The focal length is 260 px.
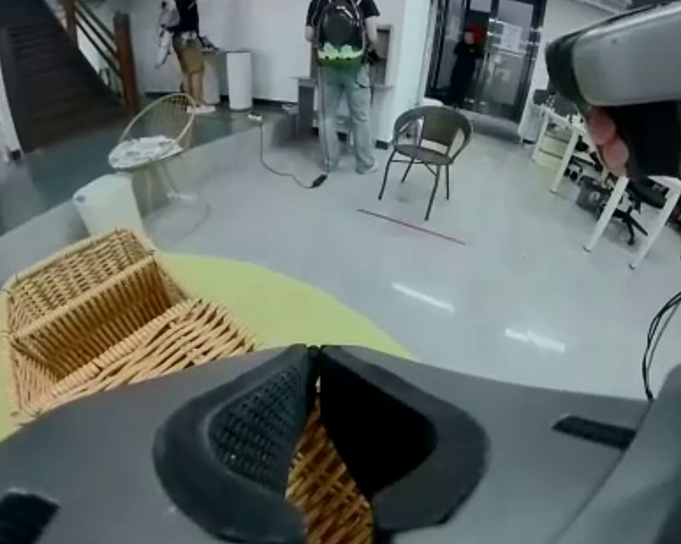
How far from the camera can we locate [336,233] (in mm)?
1607

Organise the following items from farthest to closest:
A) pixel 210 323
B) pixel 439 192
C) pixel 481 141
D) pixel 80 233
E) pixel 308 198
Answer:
pixel 481 141 → pixel 439 192 → pixel 308 198 → pixel 80 233 → pixel 210 323

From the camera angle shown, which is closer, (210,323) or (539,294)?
(210,323)

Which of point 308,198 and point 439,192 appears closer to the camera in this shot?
point 308,198

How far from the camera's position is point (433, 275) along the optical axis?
1449mm

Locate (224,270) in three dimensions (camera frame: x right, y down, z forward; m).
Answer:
(-0.135, 0.001, 0.295)

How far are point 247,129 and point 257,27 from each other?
5.276ft

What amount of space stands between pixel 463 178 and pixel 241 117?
2399 mm

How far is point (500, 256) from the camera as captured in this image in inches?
63.73

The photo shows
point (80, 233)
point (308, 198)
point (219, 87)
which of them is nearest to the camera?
point (80, 233)

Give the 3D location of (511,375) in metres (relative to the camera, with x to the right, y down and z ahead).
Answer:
(0.743, 0.477, 1.081)

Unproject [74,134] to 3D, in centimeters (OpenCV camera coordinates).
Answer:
(-284.7, -132.4, 175.8)

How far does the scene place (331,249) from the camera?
1507mm

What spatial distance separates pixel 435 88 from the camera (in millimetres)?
4071

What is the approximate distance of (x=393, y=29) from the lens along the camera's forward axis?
189.9 centimetres

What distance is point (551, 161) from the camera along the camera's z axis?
115.59 inches

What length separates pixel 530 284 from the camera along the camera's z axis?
57.53 inches

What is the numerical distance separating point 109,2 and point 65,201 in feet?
17.706

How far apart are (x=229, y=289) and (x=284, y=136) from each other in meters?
2.791

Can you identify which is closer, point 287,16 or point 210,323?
point 210,323

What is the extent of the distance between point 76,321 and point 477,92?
218.66 inches

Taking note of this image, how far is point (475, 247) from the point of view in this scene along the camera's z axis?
1.656 m

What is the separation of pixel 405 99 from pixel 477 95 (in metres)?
2.212
